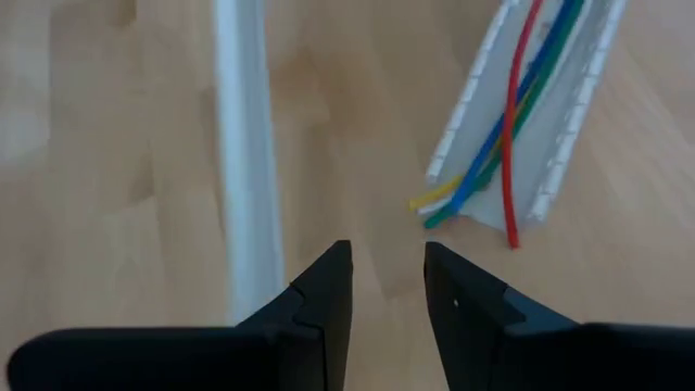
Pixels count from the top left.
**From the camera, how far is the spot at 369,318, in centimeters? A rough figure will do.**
Approximately 19 centimeters.

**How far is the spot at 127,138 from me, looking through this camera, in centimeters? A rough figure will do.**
Approximately 26 centimeters.

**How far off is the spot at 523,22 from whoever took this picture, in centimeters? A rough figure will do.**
Approximately 21 centimeters.

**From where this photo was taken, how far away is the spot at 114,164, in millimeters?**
Approximately 252 millimeters.

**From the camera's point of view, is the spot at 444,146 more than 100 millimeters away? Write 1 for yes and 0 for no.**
1

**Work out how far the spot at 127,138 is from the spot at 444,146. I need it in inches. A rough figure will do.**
Approximately 9 inches.

